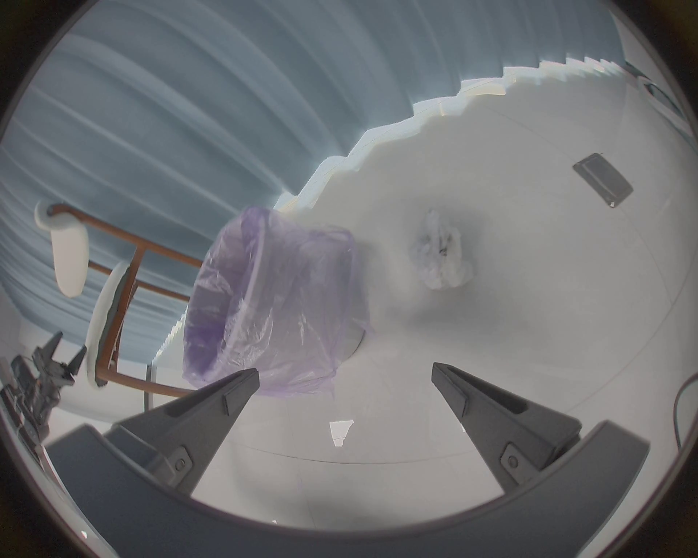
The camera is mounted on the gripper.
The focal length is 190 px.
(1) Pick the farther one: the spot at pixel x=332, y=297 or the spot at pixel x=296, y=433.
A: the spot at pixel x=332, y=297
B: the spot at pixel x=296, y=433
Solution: B
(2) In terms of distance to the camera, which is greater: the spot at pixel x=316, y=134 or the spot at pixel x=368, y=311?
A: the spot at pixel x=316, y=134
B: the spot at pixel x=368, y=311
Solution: A
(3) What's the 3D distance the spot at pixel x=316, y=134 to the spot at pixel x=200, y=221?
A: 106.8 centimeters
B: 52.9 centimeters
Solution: B
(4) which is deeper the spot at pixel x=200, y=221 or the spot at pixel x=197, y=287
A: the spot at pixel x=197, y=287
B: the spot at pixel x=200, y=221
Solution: B
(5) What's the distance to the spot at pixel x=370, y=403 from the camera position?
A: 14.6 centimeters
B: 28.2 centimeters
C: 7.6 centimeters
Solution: B
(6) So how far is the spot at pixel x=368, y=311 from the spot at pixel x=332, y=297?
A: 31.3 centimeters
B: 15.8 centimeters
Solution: B
